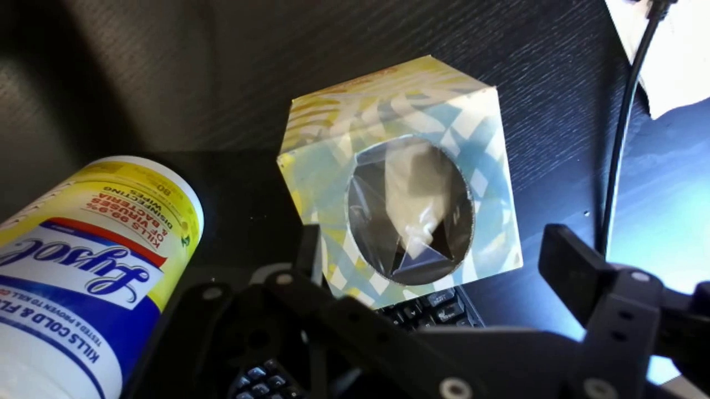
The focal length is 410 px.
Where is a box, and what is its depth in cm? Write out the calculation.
Position in the image: (417, 108)
Endpoints: (298, 213), (505, 152)
Apparent span = √((505 - 298)² + (213 - 152)²) = 216 px
Actual span ≈ 11.1 cm
Depth = focal length × actual span / apparent span = 410 × 11.1 / 216 = 21.1 cm
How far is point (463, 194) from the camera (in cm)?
21.7
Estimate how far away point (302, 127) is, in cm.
23.2
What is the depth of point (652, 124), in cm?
35.3
